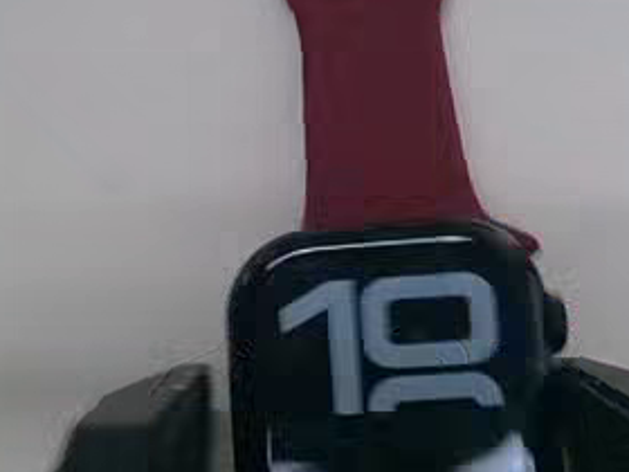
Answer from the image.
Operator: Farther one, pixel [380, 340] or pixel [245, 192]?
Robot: Pixel [245, 192] is farther.
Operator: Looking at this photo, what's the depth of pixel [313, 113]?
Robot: About 12.1 cm from the camera.
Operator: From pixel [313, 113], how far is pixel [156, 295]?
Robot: Around 3.2 cm.
